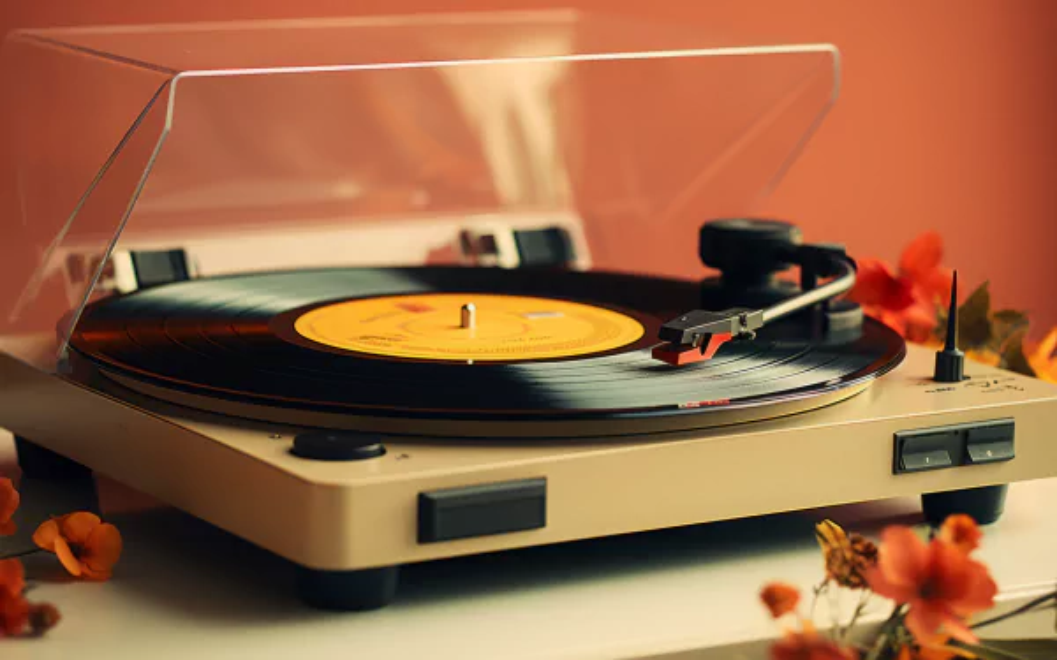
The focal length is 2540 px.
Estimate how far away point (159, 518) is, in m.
0.913
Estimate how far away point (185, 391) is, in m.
0.841
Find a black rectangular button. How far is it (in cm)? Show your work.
Pixel: (481, 511)
Edge pixels: (418, 520), (545, 500)
Size in the image = √((545 − 418)² + (520 − 500)²) = 129 px
Real size ≈ 4.0 cm
Depth = focal length × real size ÷ size in the image = 2540 × 4.0 ÷ 129 = 78.8 cm
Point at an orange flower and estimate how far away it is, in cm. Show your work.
Pixel: (932, 585)
Edge pixels: (881, 548), (973, 613)
Size in the image = √((973 − 881)² + (613 − 548)²) = 113 px
Real size ≈ 3.2 cm
Depth = focal length × real size ÷ size in the image = 2540 × 3.2 ÷ 113 = 71.9 cm
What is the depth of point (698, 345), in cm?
89.2
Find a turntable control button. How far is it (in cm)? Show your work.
Pixel: (337, 446)
Edge pixels: (295, 446), (384, 447)
Size in the image = √((384 − 295)² + (447 − 446)²) = 89 px
Real size ≈ 2.8 cm
Depth = focal length × real size ÷ size in the image = 2540 × 2.8 ÷ 89 = 79.9 cm
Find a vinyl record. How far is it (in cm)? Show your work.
Pixel: (458, 359)
Edge pixels: (78, 338), (888, 366)
Size in the image = √((888 − 78)² + (366 − 338)²) = 810 px
Real size ≈ 29.1 cm
Depth = focal length × real size ÷ size in the image = 2540 × 29.1 ÷ 810 = 91.3 cm
